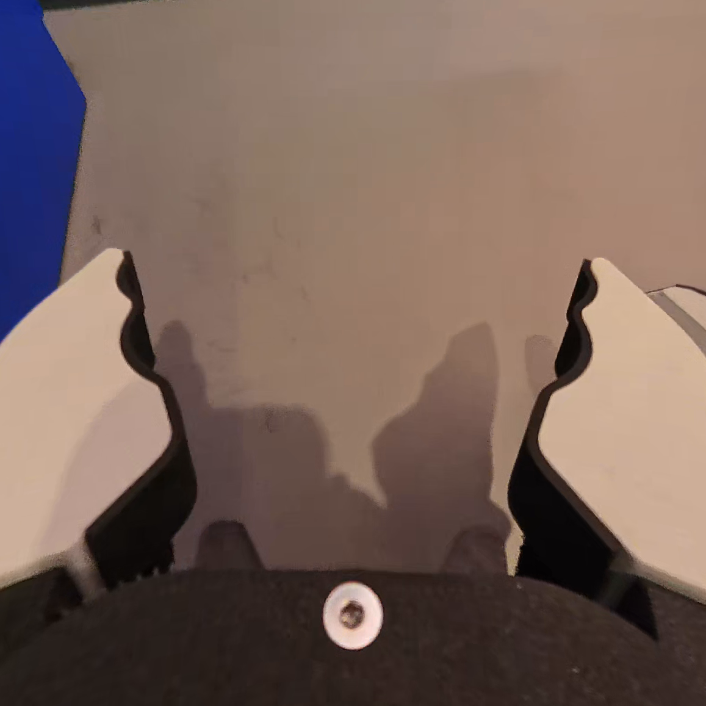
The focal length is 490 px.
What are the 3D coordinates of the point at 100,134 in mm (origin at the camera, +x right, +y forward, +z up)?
(-139, 255, 122)

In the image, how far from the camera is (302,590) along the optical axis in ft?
0.186

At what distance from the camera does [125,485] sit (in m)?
0.070

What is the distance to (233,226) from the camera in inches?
9.14

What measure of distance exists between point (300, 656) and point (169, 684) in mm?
12

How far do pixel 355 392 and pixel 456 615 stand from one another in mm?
151

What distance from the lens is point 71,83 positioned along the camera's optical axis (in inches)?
9.55

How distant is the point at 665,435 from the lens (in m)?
0.077

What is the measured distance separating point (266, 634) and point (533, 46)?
30.8cm

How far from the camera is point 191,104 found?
0.844 ft

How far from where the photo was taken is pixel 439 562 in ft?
0.612

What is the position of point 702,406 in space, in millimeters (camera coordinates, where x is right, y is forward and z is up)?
(56, 81, -8)

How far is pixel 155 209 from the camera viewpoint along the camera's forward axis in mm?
238

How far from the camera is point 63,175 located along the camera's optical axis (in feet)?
0.759

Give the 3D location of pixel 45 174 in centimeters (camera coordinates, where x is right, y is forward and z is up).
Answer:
(-13.9, 21.2, 8.2)
